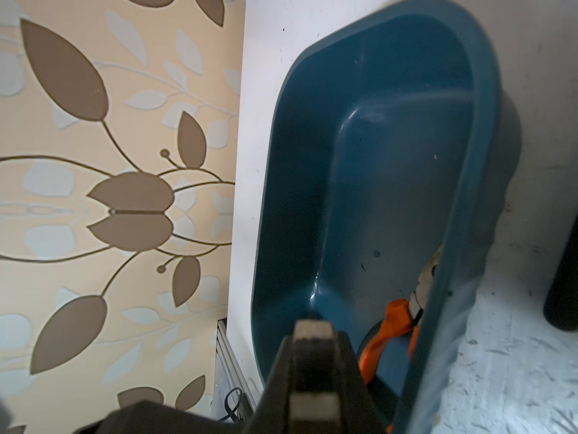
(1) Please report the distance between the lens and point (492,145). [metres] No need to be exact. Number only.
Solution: 0.07
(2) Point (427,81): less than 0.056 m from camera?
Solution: No
